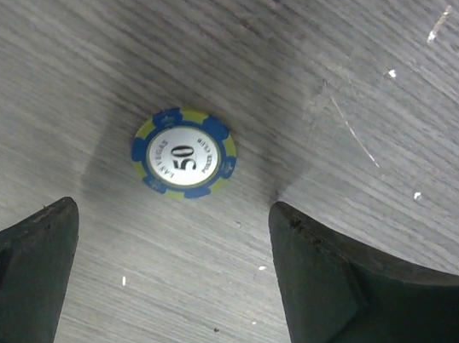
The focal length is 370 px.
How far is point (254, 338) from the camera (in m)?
0.21
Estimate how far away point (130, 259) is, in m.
0.18
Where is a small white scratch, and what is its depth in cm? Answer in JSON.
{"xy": [350, 126], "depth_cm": 13.1}
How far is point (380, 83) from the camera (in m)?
0.12
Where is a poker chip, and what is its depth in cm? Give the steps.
Pixel: (184, 147)
Edges: (131, 153), (235, 153)
Size in the image = 235 - 131 = 104 px
True size: about 4.0 cm
Depth = focal length * true size / size in the image = 370 * 4.0 / 104 = 14.2 cm
